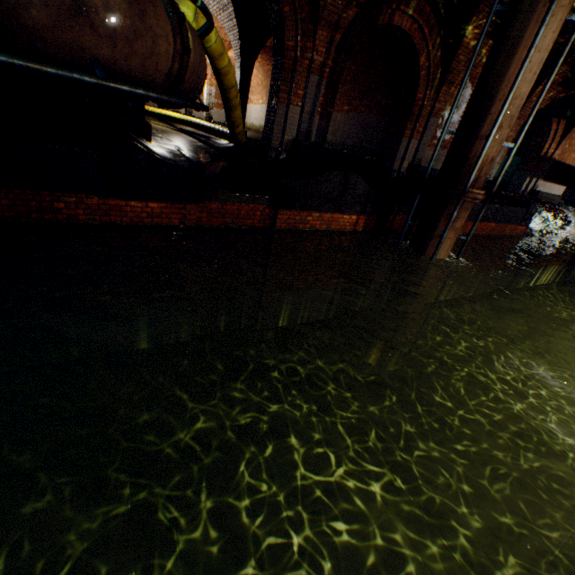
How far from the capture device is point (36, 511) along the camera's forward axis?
182 inches

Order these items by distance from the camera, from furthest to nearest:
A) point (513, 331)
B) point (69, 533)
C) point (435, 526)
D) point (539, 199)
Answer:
point (539, 199) → point (513, 331) → point (435, 526) → point (69, 533)

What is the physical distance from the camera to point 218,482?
5570mm

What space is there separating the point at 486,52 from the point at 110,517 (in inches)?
582

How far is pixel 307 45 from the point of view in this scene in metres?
7.12

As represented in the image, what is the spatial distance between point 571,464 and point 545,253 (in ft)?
40.5

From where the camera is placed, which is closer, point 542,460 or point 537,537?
point 537,537

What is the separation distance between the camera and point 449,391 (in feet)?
30.1

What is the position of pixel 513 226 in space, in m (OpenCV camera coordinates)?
(9.73, -2.61, 12.38)

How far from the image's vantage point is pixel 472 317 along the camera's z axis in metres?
13.0

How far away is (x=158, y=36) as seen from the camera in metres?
3.13

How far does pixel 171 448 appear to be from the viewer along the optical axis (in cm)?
576

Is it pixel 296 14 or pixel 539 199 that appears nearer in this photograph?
pixel 296 14

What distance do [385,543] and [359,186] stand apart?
7.55m

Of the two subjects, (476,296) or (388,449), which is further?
(476,296)

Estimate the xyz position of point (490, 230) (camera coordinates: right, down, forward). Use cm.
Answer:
(819, -231, 1162)

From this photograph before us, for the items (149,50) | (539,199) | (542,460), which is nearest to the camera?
(149,50)

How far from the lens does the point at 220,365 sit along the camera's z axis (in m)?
7.41

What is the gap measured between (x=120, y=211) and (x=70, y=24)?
2.97 meters

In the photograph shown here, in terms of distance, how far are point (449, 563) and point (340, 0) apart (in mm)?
11700

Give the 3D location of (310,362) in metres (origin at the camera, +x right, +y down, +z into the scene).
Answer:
(0.67, 2.18, 8.36)

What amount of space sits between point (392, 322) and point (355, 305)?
2045 millimetres

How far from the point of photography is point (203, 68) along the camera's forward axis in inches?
163
